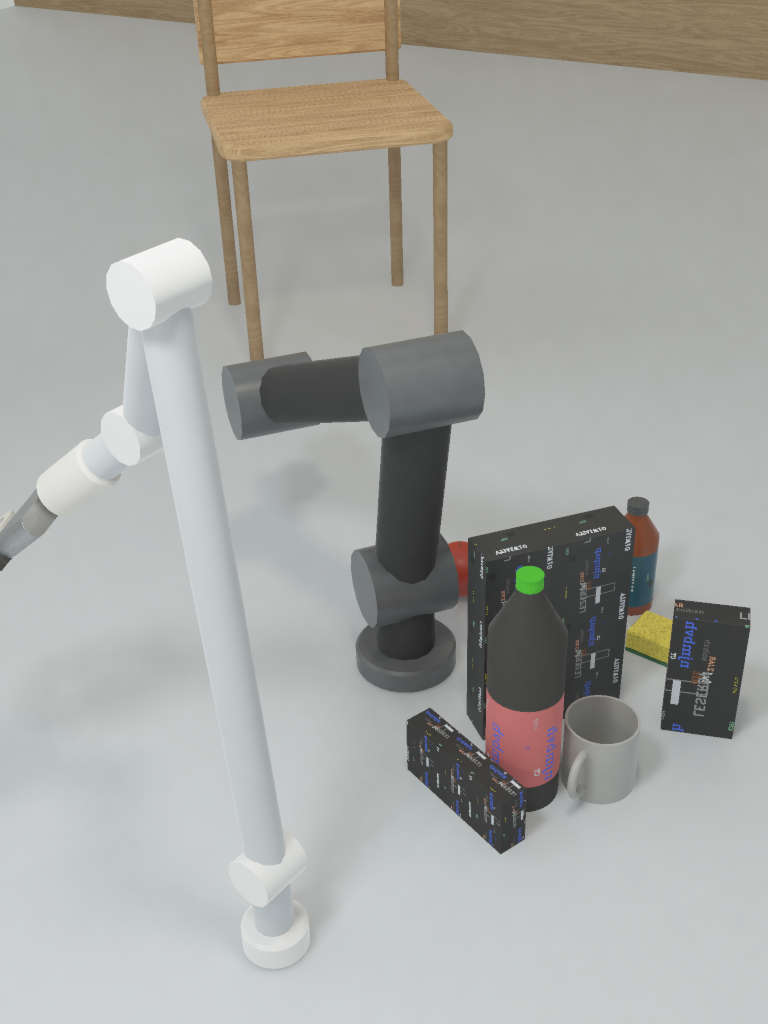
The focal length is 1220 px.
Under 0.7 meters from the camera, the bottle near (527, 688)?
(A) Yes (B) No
B

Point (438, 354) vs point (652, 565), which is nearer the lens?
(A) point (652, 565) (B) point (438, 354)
B

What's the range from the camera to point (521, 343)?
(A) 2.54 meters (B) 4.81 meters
A

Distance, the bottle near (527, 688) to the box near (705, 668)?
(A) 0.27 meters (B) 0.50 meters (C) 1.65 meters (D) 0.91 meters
A

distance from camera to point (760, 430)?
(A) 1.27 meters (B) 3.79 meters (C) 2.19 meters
C

